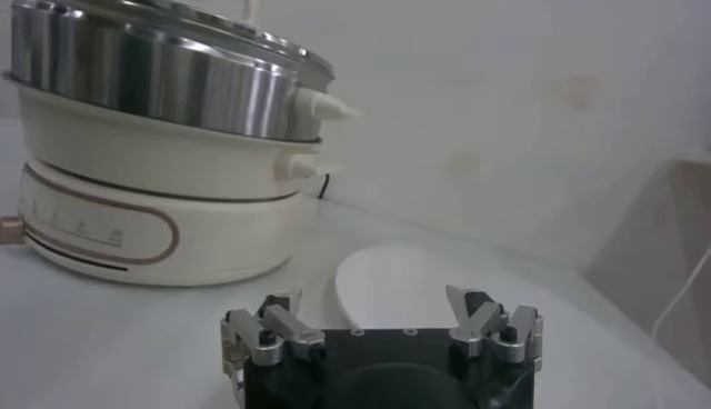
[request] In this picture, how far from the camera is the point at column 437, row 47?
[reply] approximately 26.0 inches
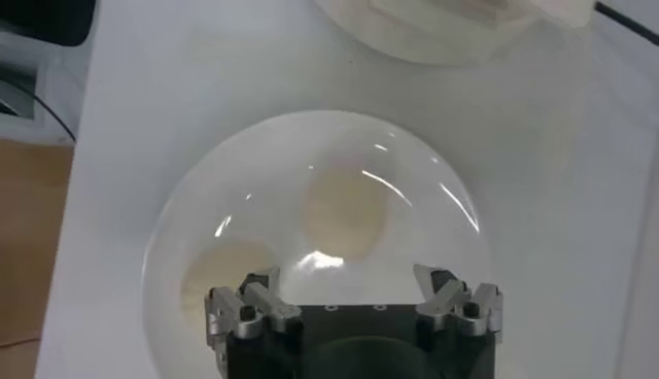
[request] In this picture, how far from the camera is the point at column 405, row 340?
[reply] approximately 5.6 inches
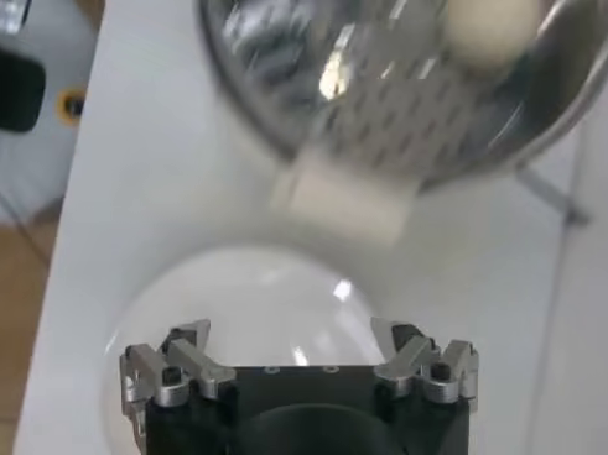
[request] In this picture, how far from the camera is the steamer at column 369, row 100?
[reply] approximately 12.8 inches
